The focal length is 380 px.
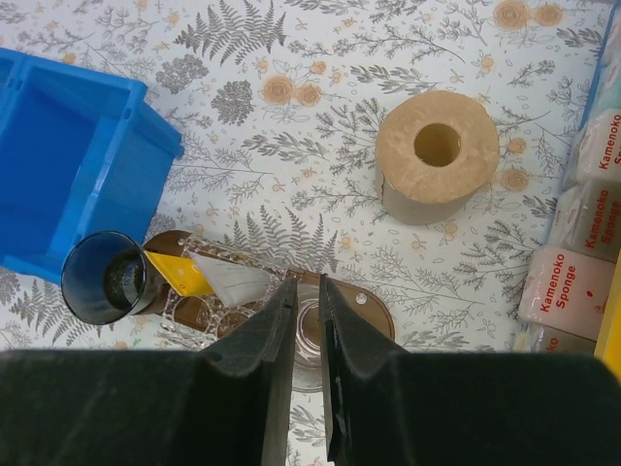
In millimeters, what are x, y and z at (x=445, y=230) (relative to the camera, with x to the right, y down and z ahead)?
(150, -7, 422)

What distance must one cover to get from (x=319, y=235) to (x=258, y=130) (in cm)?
15.5

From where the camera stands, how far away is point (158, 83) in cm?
51.2

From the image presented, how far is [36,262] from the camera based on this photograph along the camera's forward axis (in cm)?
45.5

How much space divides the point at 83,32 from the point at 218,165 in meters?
0.304

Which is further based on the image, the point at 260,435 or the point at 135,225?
the point at 135,225

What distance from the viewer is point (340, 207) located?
44.6 centimetres

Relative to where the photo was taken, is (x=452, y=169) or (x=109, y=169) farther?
(x=109, y=169)

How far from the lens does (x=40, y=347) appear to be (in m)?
0.484

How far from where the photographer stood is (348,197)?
1.464ft

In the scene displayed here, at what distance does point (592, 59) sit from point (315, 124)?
1.046 feet

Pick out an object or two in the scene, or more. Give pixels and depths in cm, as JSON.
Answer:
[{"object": "toothpaste", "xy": [179, 273], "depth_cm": 29.4}]

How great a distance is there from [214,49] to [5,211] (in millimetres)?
322

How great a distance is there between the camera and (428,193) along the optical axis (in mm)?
326

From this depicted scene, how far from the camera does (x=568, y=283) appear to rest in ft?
1.091

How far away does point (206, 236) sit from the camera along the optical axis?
18.43 inches

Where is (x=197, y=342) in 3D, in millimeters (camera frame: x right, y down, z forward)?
(-102, 95, 343)

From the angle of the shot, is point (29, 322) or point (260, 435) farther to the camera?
point (29, 322)
